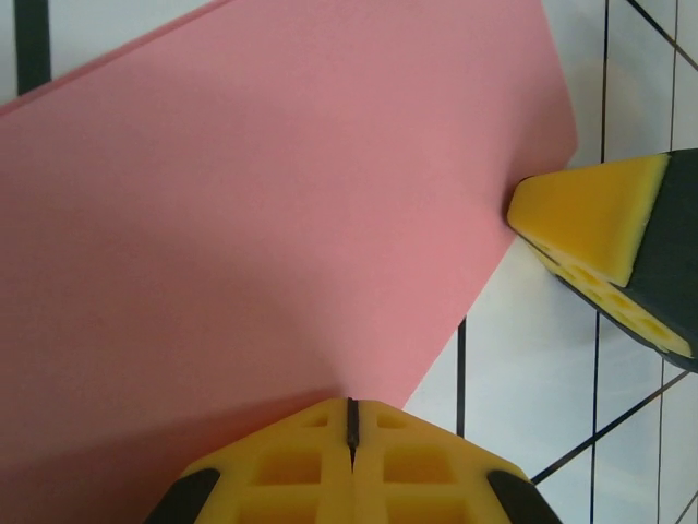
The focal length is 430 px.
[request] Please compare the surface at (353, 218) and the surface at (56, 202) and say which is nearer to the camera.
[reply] The surface at (56, 202)
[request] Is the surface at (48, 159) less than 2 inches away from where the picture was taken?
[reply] Nope
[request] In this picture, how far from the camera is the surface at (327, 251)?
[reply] 3.7 inches
